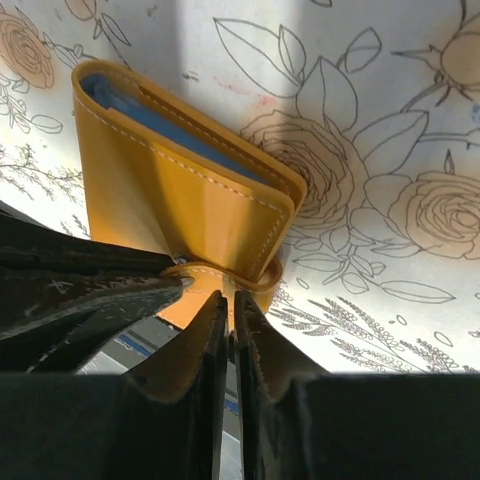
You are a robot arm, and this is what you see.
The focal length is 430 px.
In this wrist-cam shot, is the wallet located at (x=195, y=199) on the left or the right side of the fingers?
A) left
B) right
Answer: A)
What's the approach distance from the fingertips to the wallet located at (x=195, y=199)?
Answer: 9 mm
